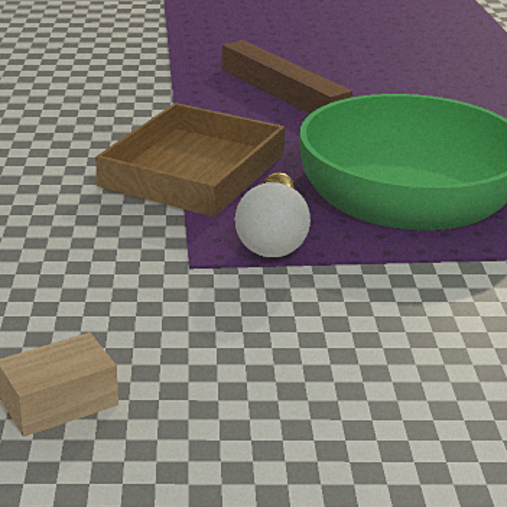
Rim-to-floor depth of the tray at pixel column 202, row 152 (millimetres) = 14 millimetres
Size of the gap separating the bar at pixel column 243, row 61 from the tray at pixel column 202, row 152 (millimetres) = 47 millimetres
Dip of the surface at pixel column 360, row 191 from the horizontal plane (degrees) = 84°
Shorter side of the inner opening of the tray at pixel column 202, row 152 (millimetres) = 60 millimetres
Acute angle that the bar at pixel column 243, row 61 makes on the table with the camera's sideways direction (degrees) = 53°
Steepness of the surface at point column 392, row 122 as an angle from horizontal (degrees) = 72°
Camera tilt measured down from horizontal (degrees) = 31°
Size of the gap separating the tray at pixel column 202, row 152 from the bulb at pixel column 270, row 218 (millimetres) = 19 millimetres
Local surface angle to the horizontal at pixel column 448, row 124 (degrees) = 76°
